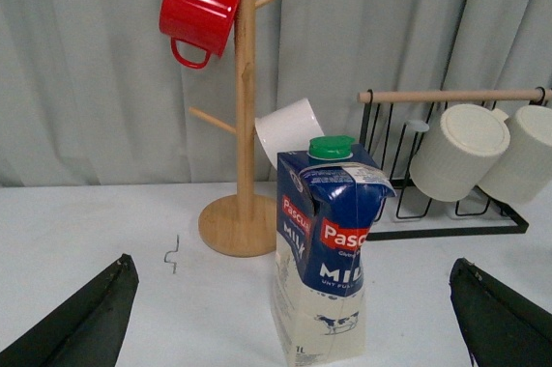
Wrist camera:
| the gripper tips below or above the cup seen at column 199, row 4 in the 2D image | below |
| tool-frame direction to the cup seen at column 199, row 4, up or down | up |
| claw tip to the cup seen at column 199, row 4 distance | 319 mm |
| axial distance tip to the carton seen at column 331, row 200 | 122 mm |
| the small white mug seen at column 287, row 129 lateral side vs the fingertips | right |
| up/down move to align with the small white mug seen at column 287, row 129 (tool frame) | down 95 mm |
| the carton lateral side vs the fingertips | right |
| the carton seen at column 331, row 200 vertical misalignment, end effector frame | down 61 mm |
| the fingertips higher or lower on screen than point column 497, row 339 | higher |
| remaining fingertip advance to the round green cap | 169 mm |
